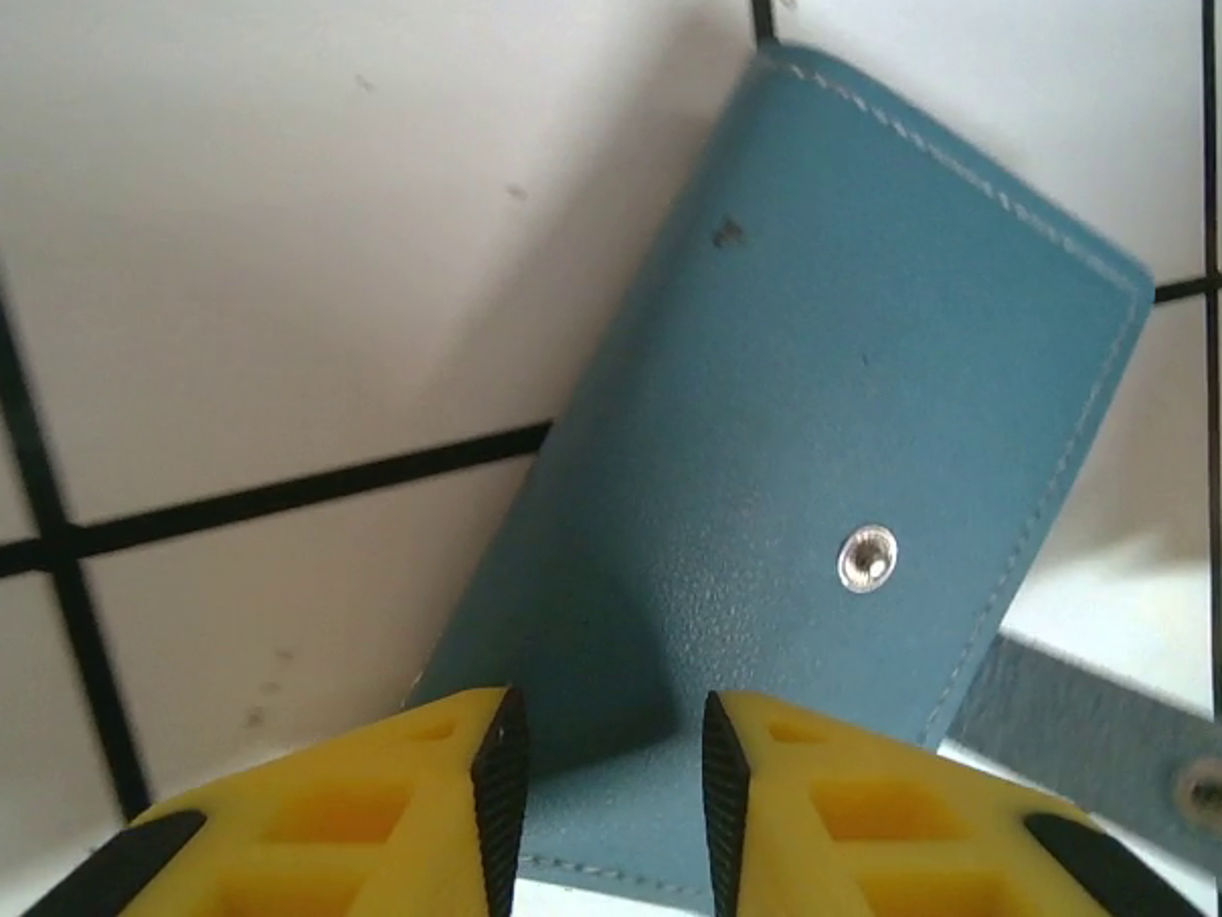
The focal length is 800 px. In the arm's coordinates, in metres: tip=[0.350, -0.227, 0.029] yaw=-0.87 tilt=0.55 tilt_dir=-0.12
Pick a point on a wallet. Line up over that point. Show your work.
Wallet: pixel (796, 486)
Spot straight below the gripper: (599, 714)
Gap right in the image: about 0.025 m
Gap up in the image: about 0.027 m
Image right, in the arm's axes = (cos(yaw), sin(yaw)) = (cos(-0.87), sin(-0.87)) = (0.645, -0.764)
Image up, in the arm's axes = (-sin(yaw), cos(yaw)) = (0.764, 0.645)
Move = gap right * image right + gap up * image up = 0.025 * (0.645, -0.764) + 0.027 * (0.764, 0.645) = (0.037, -0.002) m
New position = tip + move = (0.350, -0.227) + (0.037, -0.002) = (0.387, -0.229) m
Length of the move = sqrt(0.037^2 + (-0.002)^2) = 0.037 m
Lined up before the move (within 0.02 m)? 0.037 >= 0.02, so no
